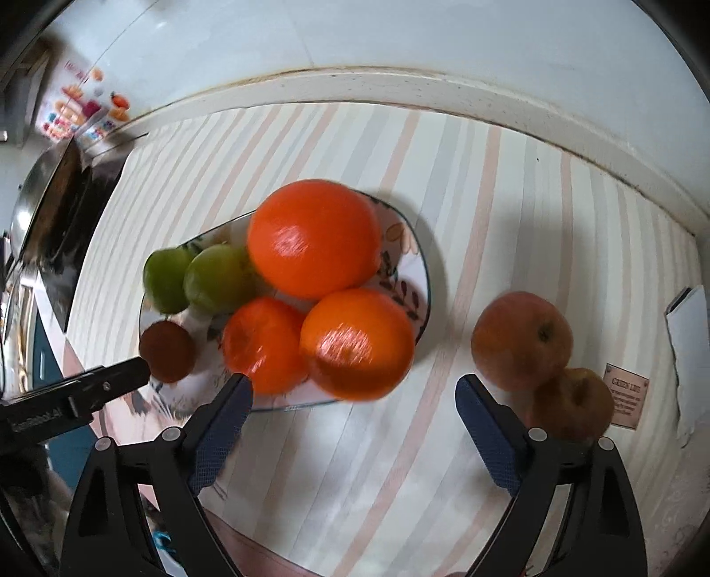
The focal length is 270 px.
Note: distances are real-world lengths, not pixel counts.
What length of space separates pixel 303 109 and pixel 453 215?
228 millimetres

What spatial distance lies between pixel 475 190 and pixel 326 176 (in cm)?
13.7

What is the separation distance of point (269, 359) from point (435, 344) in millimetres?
115

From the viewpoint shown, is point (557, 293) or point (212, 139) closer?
point (557, 293)

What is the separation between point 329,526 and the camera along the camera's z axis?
0.174 m

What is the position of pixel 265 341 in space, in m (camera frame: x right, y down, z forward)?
(-0.052, 0.024, 0.156)

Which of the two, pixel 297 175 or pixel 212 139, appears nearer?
pixel 297 175

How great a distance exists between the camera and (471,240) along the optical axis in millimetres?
200

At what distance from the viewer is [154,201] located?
305mm

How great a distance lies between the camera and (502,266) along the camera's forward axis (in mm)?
190

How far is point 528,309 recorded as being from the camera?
129mm

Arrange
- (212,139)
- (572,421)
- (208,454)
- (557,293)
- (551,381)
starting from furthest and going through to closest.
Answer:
(212,139) → (557,293) → (551,381) → (572,421) → (208,454)

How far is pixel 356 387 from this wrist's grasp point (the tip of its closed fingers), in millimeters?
10

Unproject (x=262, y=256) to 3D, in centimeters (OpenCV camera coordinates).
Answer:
(-5.3, -2.6, 15.2)

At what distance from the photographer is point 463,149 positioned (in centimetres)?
21.7

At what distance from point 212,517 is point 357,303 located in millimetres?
280

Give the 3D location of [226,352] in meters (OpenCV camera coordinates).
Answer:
(-0.083, 0.033, 0.165)

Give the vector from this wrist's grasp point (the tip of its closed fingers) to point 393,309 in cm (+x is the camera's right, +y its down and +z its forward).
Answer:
(1.9, -3.2, 0.8)

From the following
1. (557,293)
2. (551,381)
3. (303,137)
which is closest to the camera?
(551,381)

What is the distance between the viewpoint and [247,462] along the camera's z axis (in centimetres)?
20.1

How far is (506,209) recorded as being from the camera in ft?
0.650

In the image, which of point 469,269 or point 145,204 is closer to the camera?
point 469,269

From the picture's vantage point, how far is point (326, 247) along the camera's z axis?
0.142 m

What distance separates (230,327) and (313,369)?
0.066 m

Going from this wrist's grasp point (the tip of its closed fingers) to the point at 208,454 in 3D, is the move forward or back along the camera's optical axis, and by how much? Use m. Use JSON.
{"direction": "back", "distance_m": 0.060}

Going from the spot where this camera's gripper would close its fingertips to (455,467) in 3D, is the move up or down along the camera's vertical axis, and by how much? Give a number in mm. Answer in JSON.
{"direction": "down", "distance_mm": 87}

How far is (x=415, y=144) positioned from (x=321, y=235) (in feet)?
0.544
